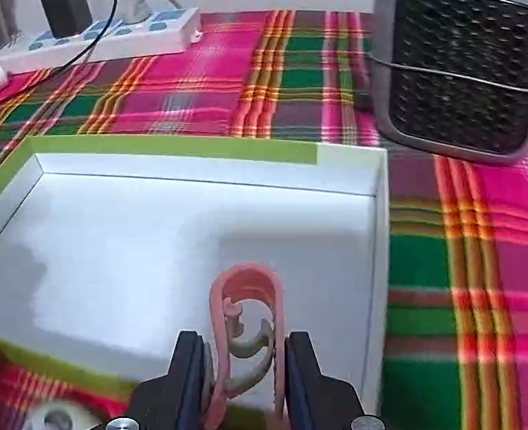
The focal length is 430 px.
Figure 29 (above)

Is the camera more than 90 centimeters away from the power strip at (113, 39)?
no
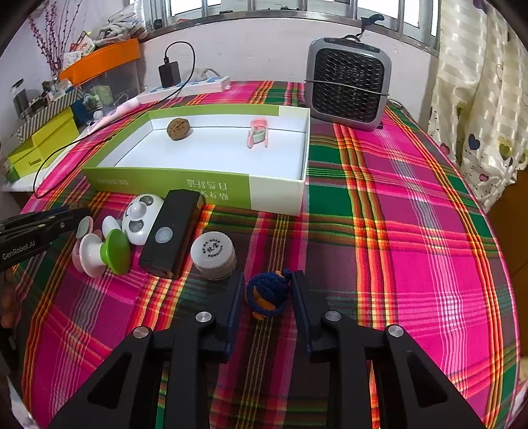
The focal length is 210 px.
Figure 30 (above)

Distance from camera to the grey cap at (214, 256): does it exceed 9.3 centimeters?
yes
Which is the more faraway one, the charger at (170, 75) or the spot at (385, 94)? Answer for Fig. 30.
The charger at (170, 75) lies farther out.
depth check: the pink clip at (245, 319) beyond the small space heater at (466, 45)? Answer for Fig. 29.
no
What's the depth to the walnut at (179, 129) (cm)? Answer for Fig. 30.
Looks like 23.7 centimeters.
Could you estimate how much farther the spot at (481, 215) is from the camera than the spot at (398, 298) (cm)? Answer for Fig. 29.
Estimated 3.1 centimeters.
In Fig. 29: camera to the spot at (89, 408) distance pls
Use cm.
17.0 centimeters or so.
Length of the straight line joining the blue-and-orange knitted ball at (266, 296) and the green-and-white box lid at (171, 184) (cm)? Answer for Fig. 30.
approx 11.5 centimeters
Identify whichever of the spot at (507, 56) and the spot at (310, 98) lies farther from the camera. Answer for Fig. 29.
The farther one is the spot at (310, 98).
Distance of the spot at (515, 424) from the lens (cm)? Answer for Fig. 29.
The depth is 15.0 centimeters.
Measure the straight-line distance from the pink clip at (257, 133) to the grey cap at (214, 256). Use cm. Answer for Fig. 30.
approx 15.8 centimeters
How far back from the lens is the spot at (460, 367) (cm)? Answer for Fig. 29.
About 17.3 centimeters from the camera.
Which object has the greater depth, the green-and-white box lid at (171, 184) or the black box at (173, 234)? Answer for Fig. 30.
The green-and-white box lid lies farther out.
